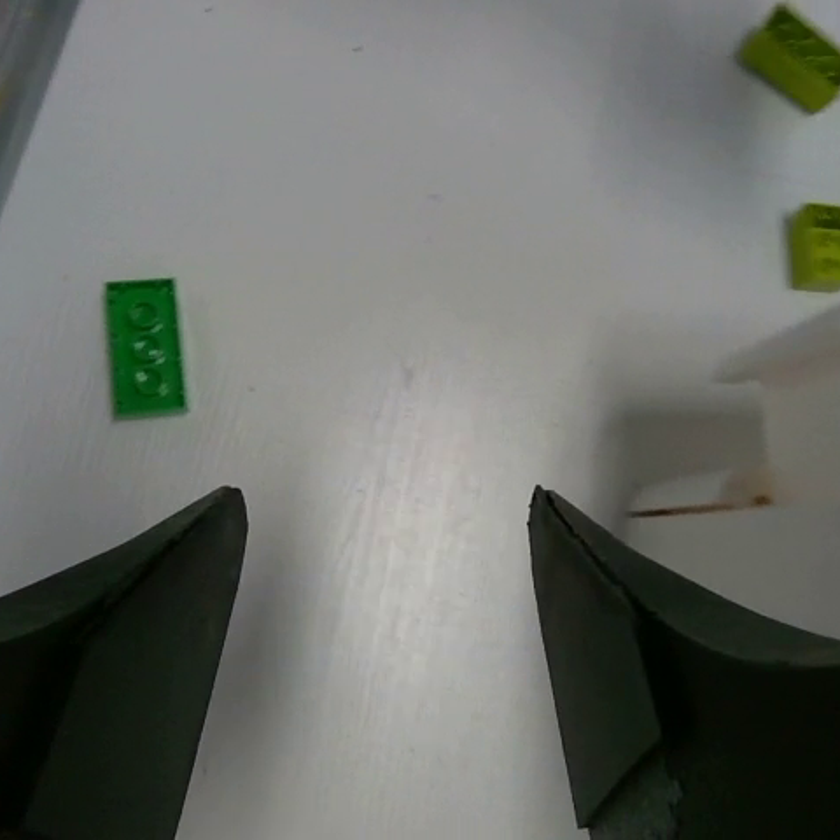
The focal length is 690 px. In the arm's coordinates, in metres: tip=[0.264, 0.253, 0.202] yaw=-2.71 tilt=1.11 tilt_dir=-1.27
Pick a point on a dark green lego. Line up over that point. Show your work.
Dark green lego: pixel (144, 340)
Where the gripper would land: (307, 540)
Gap right in the image ~ -0.079 m
Gap up in the image ~ 0.091 m
Image right, in the arm's axes = (cos(yaw), sin(yaw)) = (cos(-2.71), sin(-2.71)) = (-0.908, -0.418)
Image up, in the arm's axes = (-sin(yaw), cos(yaw)) = (0.418, -0.908)
Move = gap right * image right + gap up * image up = -0.079 * (-0.908, -0.418) + 0.091 * (0.418, -0.908) = (0.110, -0.050) m
Target = tip + move = (0.264, 0.253) + (0.110, -0.050) = (0.374, 0.203) m
Length of the move = sqrt(0.110**2 + (-0.050)**2) = 0.121 m
Lined up before moving (within 0.02 m)? 0.121 >= 0.02, so no
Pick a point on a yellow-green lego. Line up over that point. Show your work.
Yellow-green lego: pixel (790, 51)
Where the gripper would land: (307, 540)
Gap right in the image ~ 0.279 m
Gap up in the image ~ 0.300 m
Image right, in the arm's axes = (cos(yaw), sin(yaw)) = (cos(-2.71), sin(-2.71)) = (-0.908, -0.418)
Image up, in the arm's axes = (-sin(yaw), cos(yaw)) = (0.418, -0.908)
Move = gap right * image right + gap up * image up = 0.279 * (-0.908, -0.418) + 0.300 * (0.418, -0.908) = (-0.128, -0.389) m
Target = tip + move = (0.264, 0.253) + (-0.128, -0.389) = (0.136, -0.136) m
Length of the move = sqrt((-0.128)**2 + (-0.389)**2) = 0.410 m
Lined up before moving (within 0.02 m)? 0.410 >= 0.02, so no
